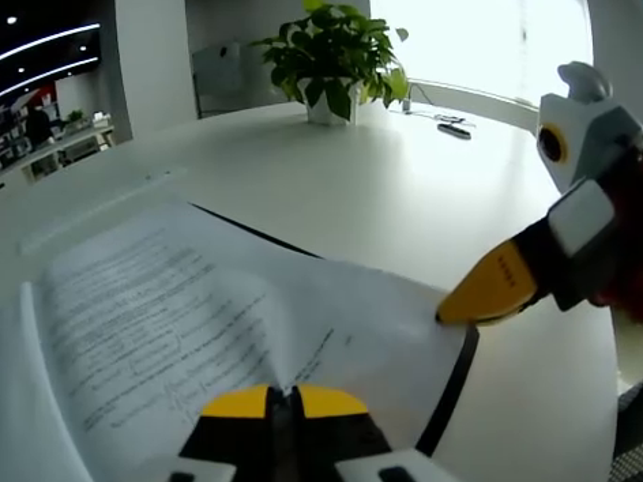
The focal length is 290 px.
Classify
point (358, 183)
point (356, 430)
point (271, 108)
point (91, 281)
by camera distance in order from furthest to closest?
1. point (271, 108)
2. point (358, 183)
3. point (91, 281)
4. point (356, 430)

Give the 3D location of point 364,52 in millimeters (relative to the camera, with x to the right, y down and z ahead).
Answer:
(108, -417, 533)

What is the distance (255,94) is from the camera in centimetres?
270.3

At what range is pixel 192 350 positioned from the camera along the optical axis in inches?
5.12

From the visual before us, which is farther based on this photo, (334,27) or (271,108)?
(271,108)

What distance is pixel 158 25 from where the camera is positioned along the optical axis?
5.869 ft

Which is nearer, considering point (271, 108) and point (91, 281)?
point (91, 281)

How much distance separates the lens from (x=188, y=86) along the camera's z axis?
239.1cm

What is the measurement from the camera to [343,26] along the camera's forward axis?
565 mm

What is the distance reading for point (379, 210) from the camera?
0.940 ft

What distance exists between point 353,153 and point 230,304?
14.68 inches

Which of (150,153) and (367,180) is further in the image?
(150,153)

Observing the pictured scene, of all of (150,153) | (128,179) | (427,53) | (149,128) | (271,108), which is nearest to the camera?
(128,179)

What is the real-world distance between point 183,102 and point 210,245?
2918mm

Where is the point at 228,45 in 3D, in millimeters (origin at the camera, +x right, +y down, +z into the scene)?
(-923, -2149, 2469)

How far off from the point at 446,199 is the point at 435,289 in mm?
171

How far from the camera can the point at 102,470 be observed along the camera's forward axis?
6.4 centimetres

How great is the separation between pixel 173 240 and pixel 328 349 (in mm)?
168

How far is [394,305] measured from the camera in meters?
0.163

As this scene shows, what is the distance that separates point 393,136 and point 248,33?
2.773m

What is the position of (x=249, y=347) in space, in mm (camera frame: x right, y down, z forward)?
(-35, 54, 135)

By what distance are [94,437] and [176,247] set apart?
165 millimetres

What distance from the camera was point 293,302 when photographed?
16.3cm
